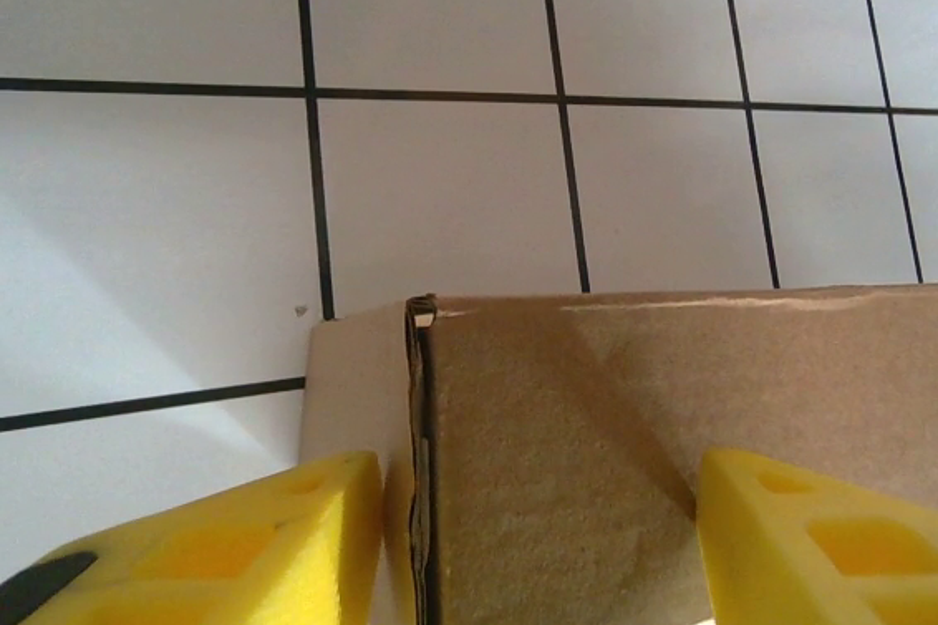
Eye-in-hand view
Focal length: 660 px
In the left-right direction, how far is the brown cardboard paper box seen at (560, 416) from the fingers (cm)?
right 0.3 centimetres
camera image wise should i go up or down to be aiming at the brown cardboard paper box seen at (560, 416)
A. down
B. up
B. up
